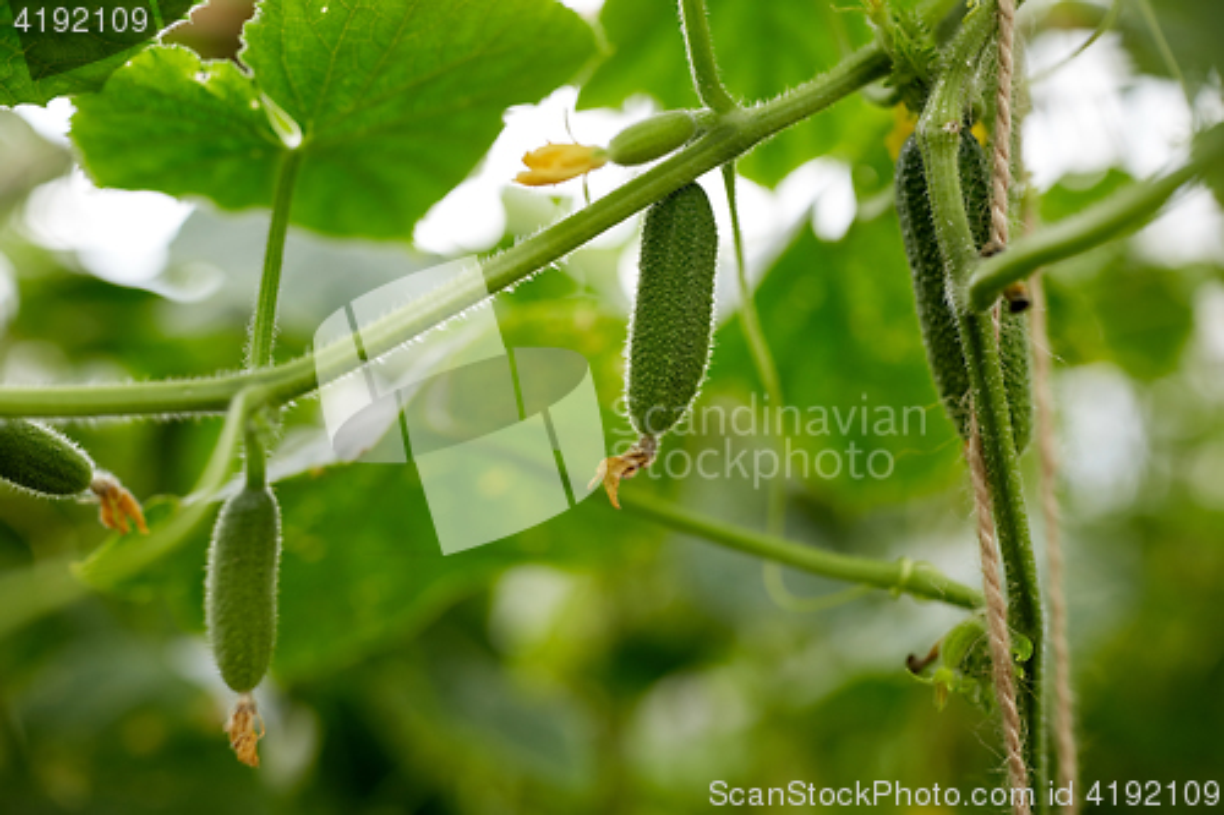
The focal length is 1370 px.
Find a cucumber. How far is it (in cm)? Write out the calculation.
Location: (667, 326)
Edge pixels: (618, 507), (696, 184)
Span in pixels = sqrt((696 - 618)^2 + (507 - 184)^2) = 332 px
Actual span ≈ 8.4 cm
Distance = focal length * actual span / span in pixels = 1370 * 8.4 / 332 = 34.7 cm
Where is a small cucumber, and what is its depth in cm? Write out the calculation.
Location: (938, 290)
Edge pixels: (914, 138), (1017, 449)
Span in pixels = sqrt((1017 - 914)^2 + (449 - 138)^2) = 328 px
Actual span ≈ 8.5 cm
Distance = focal length * actual span / span in pixels = 1370 * 8.5 / 328 = 35.5 cm
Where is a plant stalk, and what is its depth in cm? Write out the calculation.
Location: (813, 556)
Edge pixels: (625, 505), (982, 600)
Span in pixels = sqrt((982 - 625)^2 + (600 - 505)^2) = 369 px
Actual span ≈ 12.1 cm
Distance = focal length * actual span / span in pixels = 1370 * 12.1 / 369 = 44.9 cm
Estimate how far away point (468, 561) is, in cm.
61.2
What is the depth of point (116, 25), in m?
0.383
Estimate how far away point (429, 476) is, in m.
0.570
